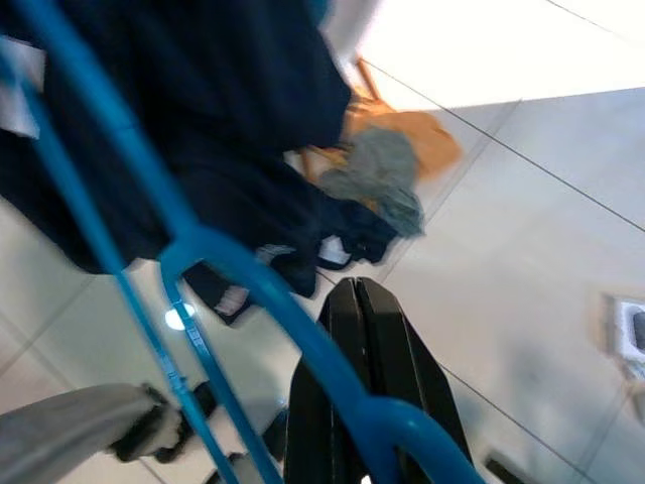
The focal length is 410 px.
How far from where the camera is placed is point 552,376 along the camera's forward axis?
856 millimetres

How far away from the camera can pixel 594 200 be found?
96.2cm

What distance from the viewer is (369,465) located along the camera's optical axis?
2.51 inches

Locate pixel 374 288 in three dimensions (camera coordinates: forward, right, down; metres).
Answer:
(0.096, 0.013, 0.013)

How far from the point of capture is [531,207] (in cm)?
96.6

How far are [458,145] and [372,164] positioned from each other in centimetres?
23.6

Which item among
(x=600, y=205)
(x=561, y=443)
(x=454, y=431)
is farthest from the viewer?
(x=600, y=205)

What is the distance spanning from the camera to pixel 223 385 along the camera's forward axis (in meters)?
0.122

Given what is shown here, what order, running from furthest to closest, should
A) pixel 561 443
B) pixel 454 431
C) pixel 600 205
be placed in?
1. pixel 600 205
2. pixel 561 443
3. pixel 454 431

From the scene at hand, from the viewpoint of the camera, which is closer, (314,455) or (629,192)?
(314,455)

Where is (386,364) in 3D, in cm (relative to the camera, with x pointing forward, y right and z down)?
(7.3, 1.2, 2.3)

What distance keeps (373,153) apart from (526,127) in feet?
1.340

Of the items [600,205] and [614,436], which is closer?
[614,436]

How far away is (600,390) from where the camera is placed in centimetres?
84.6

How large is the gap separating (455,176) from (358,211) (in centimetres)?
32.0

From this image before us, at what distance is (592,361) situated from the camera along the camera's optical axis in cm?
86.0

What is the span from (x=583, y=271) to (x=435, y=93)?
56.7 cm

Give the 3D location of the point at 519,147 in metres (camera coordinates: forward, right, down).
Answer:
(1.017, 0.500, -0.217)

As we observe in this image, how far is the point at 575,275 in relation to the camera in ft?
2.983

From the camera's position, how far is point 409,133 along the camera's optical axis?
1.028 metres

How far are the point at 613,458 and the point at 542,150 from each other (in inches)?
27.12

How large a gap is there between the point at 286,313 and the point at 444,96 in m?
1.127

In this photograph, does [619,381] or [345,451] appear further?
[619,381]
